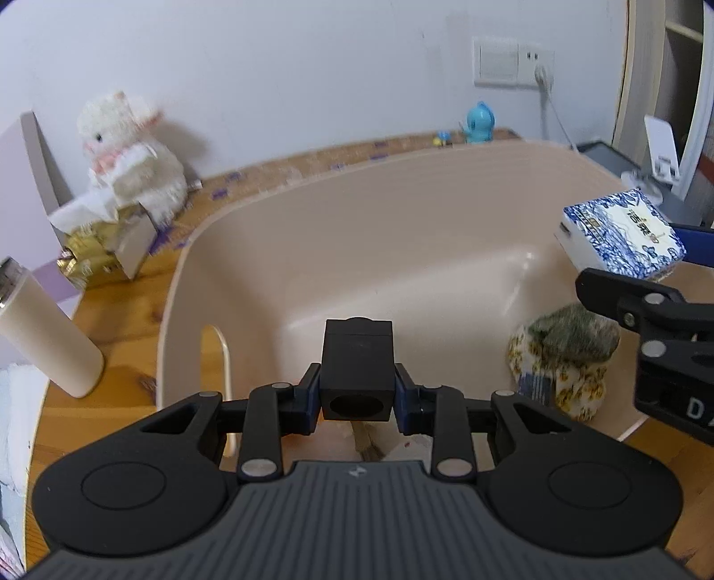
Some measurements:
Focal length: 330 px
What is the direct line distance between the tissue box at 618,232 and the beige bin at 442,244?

About 16.4 cm.

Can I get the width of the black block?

Roughly 3.0 cm.

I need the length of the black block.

Approximately 4.6 cm.

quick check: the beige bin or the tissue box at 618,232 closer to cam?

The tissue box is closer to the camera.

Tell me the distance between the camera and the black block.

The camera is 14.2 cm from the black block.

